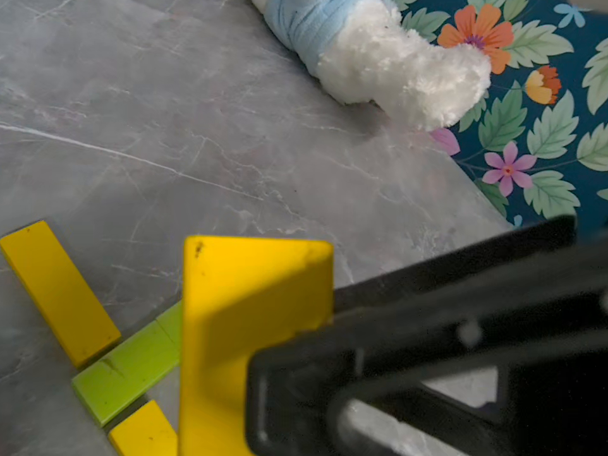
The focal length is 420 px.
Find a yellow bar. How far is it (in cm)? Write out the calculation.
Location: (57, 288)
Opposite edges: (18, 230), (99, 352)
Apparent size = sqrt((99 - 18)^2 + (352 - 230)^2) = 146 px
True size: about 9.0 cm
Depth = focal length * true size / apparent size = 420 * 9.0 / 146 = 25.9 cm
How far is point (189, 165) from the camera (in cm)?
36.3
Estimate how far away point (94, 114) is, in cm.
35.0
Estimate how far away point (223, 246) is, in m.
0.079
